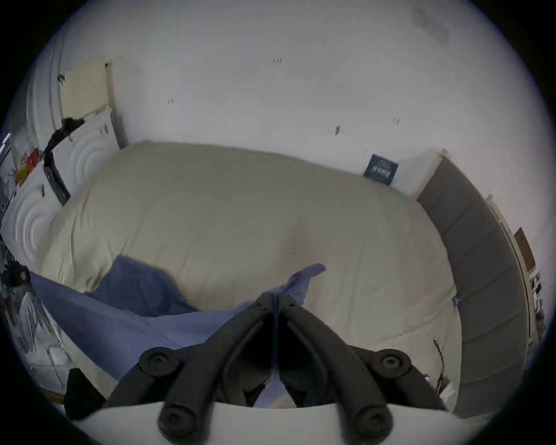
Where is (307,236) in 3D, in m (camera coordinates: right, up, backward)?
(0.084, -0.039, -0.465)

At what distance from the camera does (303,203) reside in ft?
1.84

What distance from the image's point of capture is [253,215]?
495mm

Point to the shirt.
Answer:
(125, 313)

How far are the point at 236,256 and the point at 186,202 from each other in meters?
0.28

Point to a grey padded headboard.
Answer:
[481,271]

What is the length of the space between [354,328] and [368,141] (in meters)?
0.81

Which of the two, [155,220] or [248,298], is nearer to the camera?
[248,298]

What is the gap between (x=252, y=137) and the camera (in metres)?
0.81

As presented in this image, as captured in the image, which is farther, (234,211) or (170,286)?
(234,211)

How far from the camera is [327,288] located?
14.48 inches

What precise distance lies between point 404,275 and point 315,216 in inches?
13.76

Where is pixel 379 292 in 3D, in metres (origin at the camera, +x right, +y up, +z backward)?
(0.272, -0.185, -0.362)

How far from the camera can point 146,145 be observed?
31.85 inches

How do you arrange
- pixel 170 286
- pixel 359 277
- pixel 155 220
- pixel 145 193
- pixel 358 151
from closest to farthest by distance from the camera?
1. pixel 170 286
2. pixel 359 277
3. pixel 155 220
4. pixel 145 193
5. pixel 358 151

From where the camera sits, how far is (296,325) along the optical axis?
0.232ft

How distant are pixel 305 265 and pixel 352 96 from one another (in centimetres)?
74.9

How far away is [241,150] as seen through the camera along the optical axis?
795 millimetres

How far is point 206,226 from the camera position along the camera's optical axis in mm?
446
